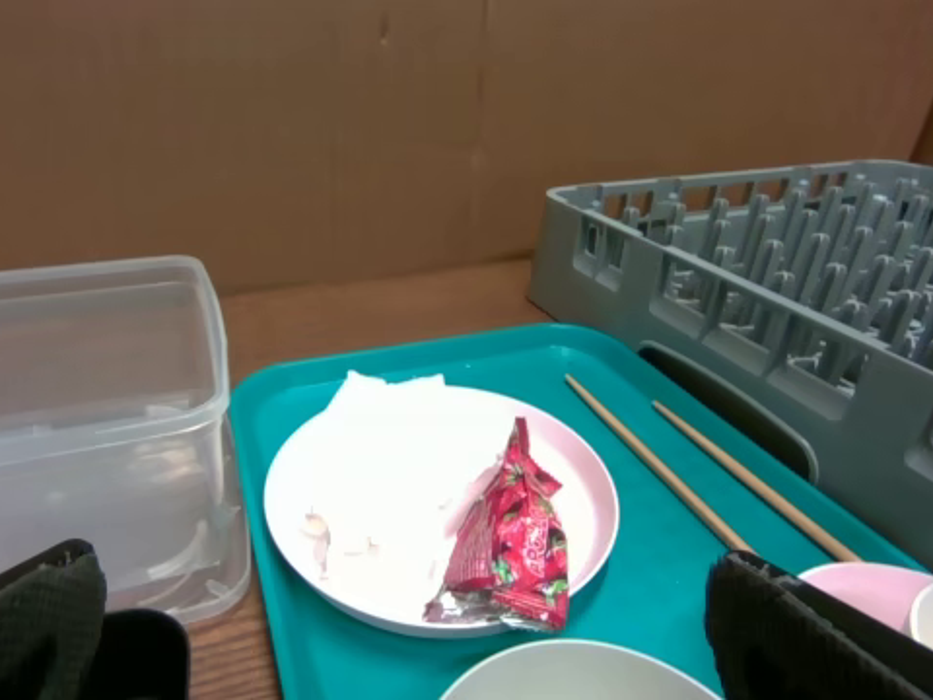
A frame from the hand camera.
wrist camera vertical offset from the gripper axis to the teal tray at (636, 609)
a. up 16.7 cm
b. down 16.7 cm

b. down 16.7 cm

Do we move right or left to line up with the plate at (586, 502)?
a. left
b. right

b. right

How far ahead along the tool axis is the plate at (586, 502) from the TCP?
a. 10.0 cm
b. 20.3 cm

b. 20.3 cm

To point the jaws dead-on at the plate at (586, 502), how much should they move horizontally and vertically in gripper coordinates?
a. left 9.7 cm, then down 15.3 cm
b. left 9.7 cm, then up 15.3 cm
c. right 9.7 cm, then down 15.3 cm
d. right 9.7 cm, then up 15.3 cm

c. right 9.7 cm, then down 15.3 cm

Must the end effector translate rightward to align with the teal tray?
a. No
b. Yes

b. Yes

